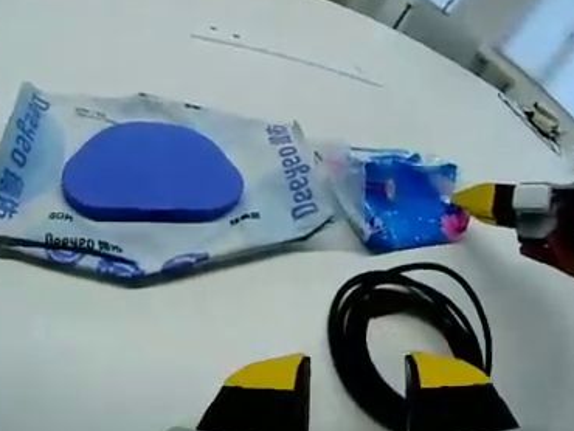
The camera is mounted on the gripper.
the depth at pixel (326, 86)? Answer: about 369 millimetres
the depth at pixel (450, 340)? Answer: about 178 millimetres
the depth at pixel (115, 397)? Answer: about 106 millimetres
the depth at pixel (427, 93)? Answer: about 542 millimetres
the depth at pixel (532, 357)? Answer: about 195 millimetres
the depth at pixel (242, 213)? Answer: about 185 millimetres
